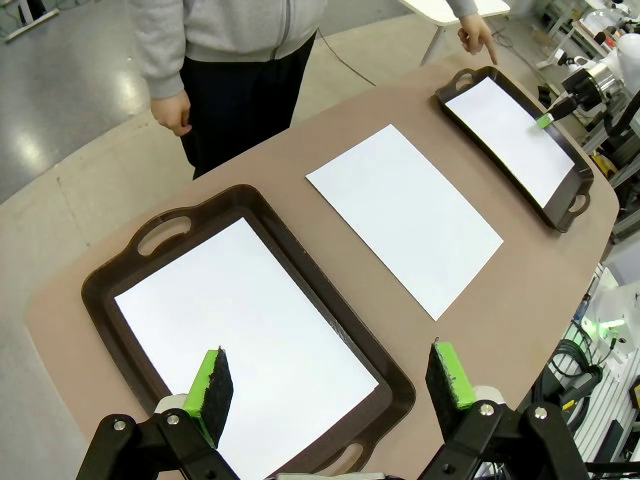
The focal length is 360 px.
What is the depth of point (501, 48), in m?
2.60
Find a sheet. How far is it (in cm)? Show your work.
Pixel: (405, 210)
Edge pixels: (351, 150), (470, 281)
Size in the image = √((470 - 351)² + (281 - 150)²) = 177 px
Physical size ≈ 29.2 cm
Depth = focal length · physical size / size in the image = 360 · 29.2 / 177 = 59.4 cm
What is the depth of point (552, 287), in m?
0.57
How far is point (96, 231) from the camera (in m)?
1.31
